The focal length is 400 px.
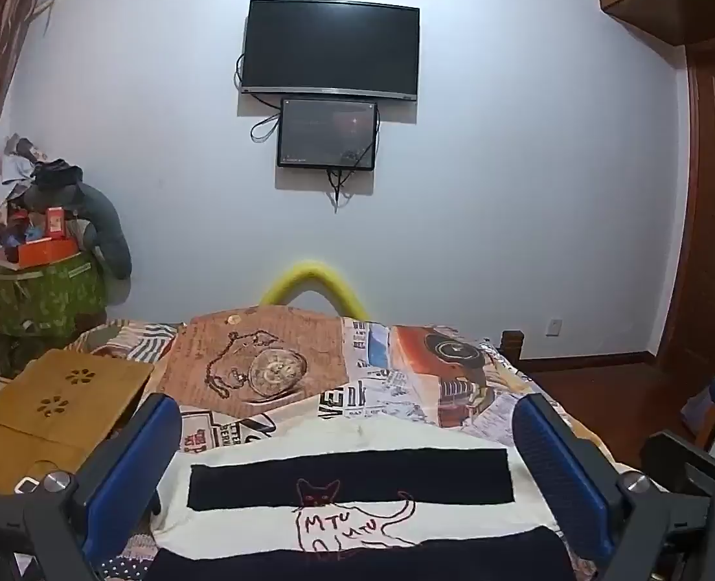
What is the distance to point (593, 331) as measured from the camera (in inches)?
78.07

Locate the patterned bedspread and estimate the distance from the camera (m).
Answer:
[280,372], 0.827 m

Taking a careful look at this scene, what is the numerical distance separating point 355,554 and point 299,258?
148.1 centimetres

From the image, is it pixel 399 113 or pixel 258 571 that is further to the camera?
pixel 399 113

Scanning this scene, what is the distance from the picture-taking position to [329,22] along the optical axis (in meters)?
1.383

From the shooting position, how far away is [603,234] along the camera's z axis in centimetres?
183.0

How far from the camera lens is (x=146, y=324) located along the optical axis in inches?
44.64

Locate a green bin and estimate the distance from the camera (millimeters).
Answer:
(41, 294), 1191 millimeters

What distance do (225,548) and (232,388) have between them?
45.3 centimetres

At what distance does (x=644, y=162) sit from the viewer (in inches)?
68.91

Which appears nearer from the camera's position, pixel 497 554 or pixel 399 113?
pixel 497 554

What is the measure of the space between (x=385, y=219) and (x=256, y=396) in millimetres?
1116

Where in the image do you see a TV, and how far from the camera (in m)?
[331,49], 1.416 m

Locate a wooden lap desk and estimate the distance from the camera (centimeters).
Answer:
(47, 417), 58.5 centimeters

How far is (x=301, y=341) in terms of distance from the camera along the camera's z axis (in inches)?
37.00

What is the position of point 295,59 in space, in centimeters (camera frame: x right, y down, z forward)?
(-24.7, -93.7, 141.6)

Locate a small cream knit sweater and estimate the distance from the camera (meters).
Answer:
[345, 521], 0.391 meters

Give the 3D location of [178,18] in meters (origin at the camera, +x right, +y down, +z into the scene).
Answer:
(-0.804, -1.234, 1.363)

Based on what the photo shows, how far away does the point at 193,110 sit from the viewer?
4.908ft

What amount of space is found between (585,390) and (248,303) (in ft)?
5.762

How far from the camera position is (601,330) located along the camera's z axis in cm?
199.0

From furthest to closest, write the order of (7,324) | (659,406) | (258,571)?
(659,406)
(7,324)
(258,571)
